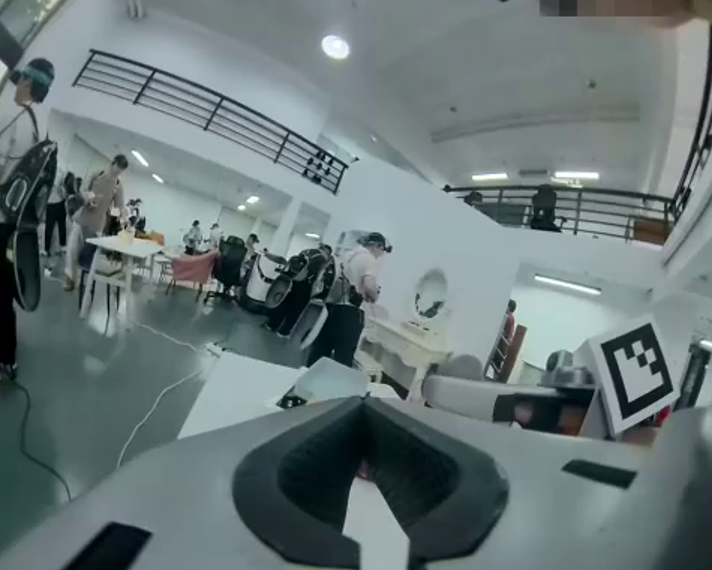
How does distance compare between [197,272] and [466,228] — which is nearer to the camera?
[466,228]

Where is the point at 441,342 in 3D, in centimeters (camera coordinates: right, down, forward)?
(91.9, 61.9, 230.1)

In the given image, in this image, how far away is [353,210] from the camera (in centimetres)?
419.1

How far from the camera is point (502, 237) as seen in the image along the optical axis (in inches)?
84.03

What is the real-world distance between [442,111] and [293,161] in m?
3.879

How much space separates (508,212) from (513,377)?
3.057 meters

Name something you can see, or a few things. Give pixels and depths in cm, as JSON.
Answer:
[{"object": "table", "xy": [233, 392], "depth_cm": 54.7}]

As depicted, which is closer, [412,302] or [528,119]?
[412,302]

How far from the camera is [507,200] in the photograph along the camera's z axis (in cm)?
393.4

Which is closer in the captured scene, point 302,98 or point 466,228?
point 466,228

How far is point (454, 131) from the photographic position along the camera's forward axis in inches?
203.44

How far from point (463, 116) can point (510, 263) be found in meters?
4.784

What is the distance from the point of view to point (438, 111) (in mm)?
4687

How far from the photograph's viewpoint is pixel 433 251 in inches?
106.55

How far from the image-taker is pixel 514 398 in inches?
4.94

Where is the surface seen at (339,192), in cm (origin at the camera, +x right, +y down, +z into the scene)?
(-35.7, -201.0, 473.1)

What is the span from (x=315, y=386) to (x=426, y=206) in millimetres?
2913

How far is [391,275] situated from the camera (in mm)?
3122
